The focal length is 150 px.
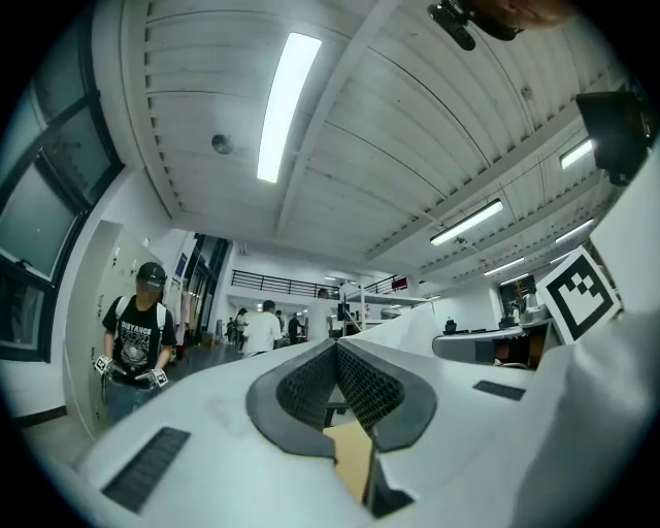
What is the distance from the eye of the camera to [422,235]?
2569 millimetres

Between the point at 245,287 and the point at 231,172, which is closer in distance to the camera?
the point at 231,172

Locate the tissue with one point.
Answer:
(419, 322)

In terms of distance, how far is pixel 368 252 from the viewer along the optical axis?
10.533ft

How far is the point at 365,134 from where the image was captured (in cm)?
118.7

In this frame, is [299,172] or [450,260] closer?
[299,172]

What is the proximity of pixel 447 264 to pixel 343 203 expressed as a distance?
3.04 metres

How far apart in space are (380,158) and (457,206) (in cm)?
122.4

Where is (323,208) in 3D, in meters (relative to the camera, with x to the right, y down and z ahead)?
(-0.134, -0.759, 2.127)

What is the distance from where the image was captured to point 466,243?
2.30m

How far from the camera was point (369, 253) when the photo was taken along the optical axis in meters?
3.18

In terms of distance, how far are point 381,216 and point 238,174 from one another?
78.03 inches

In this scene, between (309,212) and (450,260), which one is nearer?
(309,212)

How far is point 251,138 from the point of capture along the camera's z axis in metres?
1.17

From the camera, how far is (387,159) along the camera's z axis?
1.40 meters

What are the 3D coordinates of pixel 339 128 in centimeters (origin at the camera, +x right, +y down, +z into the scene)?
(6.3, -121.2, 114.9)

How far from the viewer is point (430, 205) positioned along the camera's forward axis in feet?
6.31

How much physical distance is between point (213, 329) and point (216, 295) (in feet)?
4.34
